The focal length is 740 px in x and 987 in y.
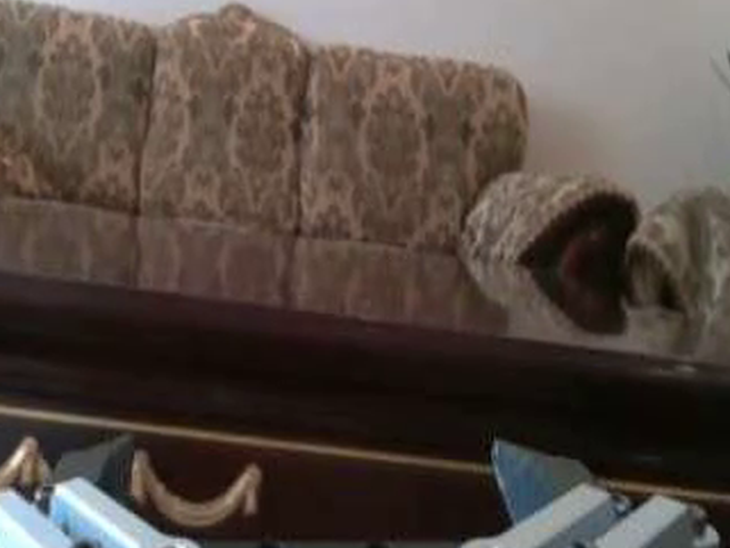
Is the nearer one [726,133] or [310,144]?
[310,144]

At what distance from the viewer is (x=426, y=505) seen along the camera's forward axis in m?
0.78

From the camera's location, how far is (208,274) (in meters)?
0.86

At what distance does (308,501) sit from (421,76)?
76.03 inches

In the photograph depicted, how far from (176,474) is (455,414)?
11.29 inches

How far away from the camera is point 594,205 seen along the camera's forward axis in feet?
6.42

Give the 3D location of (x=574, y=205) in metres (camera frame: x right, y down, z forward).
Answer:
(0.523, -0.135, 1.958)

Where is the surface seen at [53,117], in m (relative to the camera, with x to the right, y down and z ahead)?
(-1.038, -0.393, 2.342)

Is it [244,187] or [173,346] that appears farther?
[244,187]

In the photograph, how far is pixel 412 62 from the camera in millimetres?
2572

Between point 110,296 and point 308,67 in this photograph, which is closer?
point 110,296

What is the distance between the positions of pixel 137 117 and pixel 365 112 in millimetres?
769

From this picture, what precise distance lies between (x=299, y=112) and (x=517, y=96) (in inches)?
29.36

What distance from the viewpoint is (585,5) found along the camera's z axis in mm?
2912

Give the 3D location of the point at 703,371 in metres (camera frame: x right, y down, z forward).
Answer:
(0.340, 0.072, 0.806)

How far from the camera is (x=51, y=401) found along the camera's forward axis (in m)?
0.71

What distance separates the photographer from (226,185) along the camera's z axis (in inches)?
95.27

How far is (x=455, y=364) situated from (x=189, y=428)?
27.0cm

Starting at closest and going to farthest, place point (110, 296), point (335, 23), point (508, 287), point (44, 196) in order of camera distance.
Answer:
point (110, 296), point (508, 287), point (44, 196), point (335, 23)

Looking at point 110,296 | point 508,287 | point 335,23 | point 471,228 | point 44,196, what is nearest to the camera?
point 110,296

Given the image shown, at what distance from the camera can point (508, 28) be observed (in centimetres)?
287.5

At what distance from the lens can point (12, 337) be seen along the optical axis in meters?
0.70

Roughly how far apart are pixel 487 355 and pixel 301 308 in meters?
0.19
